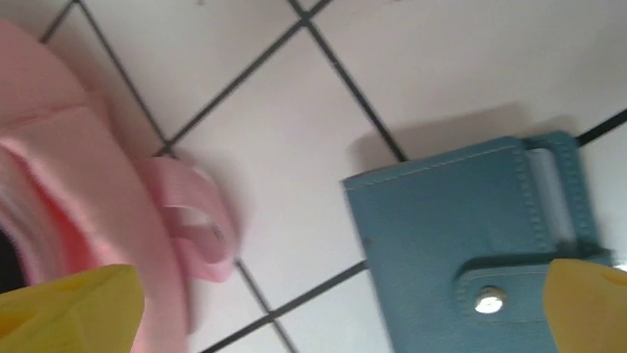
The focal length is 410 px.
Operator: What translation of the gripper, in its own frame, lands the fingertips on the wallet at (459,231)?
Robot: 4.2 centimetres to the right; 2.2 centimetres down; 4.5 centimetres forward
